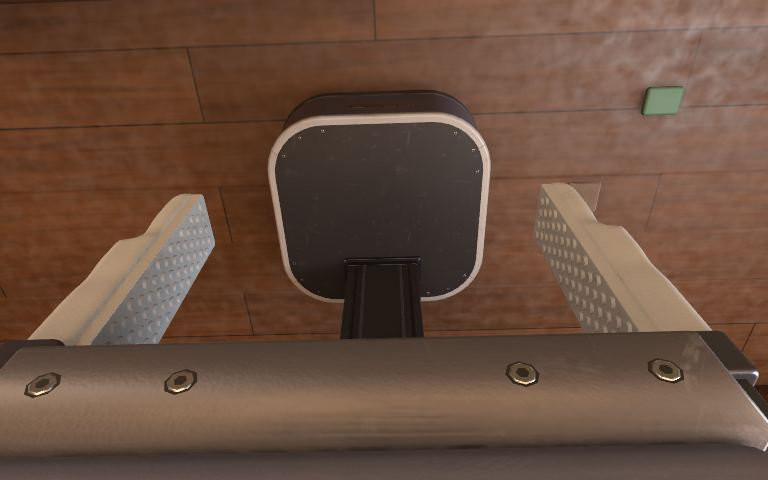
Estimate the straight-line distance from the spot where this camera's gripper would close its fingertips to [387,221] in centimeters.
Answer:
92.1

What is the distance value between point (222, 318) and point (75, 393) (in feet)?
5.192

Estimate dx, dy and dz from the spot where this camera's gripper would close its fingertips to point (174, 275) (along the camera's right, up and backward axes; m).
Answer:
(-0.055, -0.019, 0.028)

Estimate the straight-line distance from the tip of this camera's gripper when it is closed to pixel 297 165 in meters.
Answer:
0.881

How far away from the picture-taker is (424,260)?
1.138 m

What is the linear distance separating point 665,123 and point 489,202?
478 millimetres

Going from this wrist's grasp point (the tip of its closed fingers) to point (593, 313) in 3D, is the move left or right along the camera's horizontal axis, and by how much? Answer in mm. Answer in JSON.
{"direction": "right", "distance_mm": 56}

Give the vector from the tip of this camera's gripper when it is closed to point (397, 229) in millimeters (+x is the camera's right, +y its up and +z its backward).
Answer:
(35, 15, -931)

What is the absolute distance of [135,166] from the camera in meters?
1.286

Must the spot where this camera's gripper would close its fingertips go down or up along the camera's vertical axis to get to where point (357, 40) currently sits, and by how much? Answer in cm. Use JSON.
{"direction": "up", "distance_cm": 45.7}

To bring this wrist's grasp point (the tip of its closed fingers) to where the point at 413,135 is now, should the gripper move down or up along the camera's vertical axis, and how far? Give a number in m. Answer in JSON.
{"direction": "up", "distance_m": 0.205}

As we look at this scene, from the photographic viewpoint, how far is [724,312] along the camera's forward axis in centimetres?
154.1

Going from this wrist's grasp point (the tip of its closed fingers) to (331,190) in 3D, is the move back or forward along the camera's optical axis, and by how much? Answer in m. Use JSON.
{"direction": "forward", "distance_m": 0.880}

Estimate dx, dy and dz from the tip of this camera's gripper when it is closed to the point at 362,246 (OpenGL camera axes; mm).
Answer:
(-46, -24, -954)

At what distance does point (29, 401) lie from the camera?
0.069m

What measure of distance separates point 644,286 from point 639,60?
4.104 feet

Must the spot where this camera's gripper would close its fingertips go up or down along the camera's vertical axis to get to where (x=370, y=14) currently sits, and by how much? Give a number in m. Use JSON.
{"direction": "up", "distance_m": 0.504}

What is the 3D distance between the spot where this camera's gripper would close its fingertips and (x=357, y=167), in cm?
86.6

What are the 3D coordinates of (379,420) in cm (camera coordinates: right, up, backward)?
(-0.1, -2.4, -6.4)

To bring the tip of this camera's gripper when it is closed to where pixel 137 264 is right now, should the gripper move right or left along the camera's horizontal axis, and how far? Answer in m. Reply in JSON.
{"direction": "left", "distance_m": 0.059}
